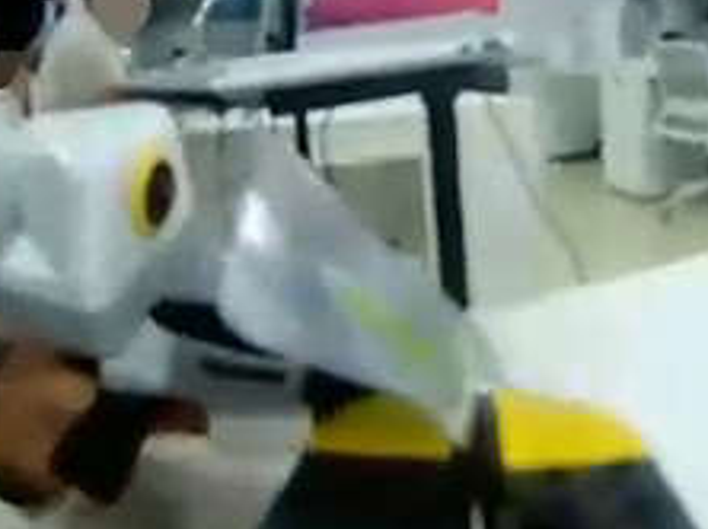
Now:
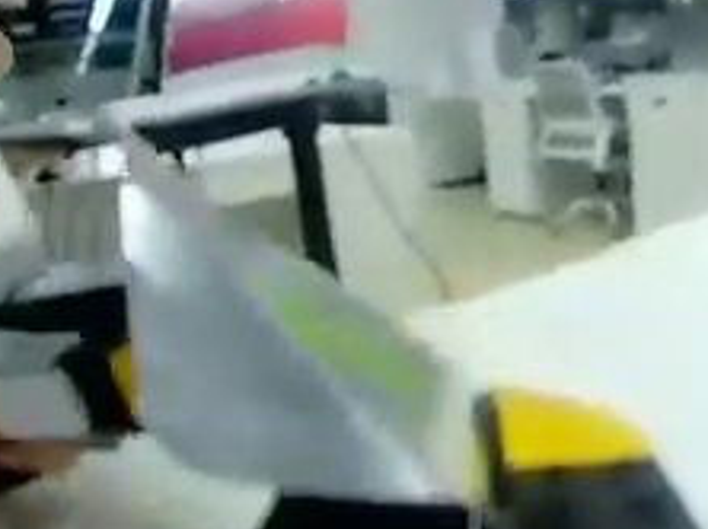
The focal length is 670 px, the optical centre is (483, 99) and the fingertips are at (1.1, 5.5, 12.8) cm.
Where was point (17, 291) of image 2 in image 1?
[175, 288]
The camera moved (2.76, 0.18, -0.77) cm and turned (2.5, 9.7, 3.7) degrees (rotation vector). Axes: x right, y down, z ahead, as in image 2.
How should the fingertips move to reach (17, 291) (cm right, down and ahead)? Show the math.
Same point in image 1: (175, 288)
Lens distortion: too large to triangulate
Depth by eye ≈ 19.8 cm
Right of the camera ≈ -17.4 cm
Down from the camera ≈ 7.2 cm
From the fingertips = (right, down, depth) − fingertips = (-17.4, 7.2, 19.8) − (1.1, 5.5, 12.8) = (-18.5, 1.7, 7.0) cm
Between the fingers? no
